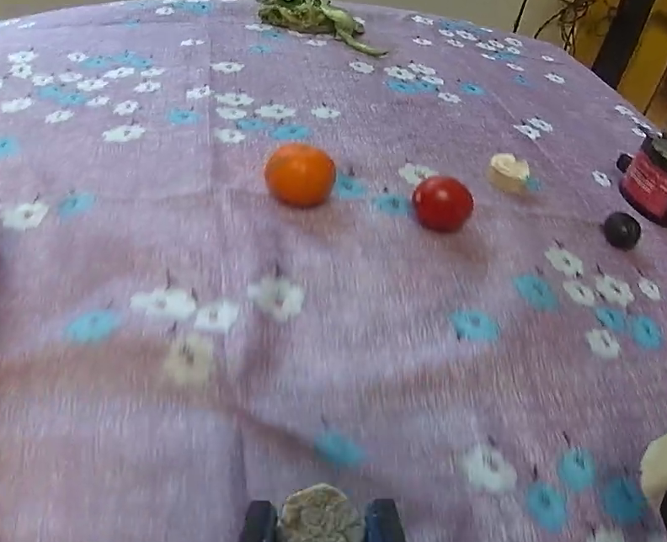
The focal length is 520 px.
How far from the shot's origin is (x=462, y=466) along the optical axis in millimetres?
174

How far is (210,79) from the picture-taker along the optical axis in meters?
0.378

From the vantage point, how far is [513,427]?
192mm

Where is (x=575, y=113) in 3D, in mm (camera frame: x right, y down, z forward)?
(247, -175, 482)

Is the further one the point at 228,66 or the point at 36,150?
the point at 228,66

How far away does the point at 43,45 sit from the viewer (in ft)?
1.330

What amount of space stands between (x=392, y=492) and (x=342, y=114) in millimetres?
273

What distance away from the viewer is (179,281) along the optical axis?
216mm

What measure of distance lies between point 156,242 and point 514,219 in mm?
203

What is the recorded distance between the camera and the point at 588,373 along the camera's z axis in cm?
22.2

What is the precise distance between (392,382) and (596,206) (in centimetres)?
24.2

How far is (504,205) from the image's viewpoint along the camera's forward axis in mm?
310

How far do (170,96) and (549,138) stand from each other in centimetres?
30.5

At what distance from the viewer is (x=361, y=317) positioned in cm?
21.9

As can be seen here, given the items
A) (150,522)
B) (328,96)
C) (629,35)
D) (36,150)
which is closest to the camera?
(150,522)

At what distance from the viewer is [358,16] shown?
56.8 cm

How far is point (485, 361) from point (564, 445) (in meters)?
0.049

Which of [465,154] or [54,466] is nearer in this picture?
[54,466]

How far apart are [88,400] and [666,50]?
1.479m

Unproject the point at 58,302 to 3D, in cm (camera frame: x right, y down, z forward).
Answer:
(-11.7, 0.9, 20.0)

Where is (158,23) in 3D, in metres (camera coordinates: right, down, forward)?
(-0.175, -0.268, 0.477)

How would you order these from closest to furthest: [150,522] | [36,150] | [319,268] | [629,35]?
[150,522]
[319,268]
[36,150]
[629,35]

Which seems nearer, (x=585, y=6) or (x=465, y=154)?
(x=465, y=154)
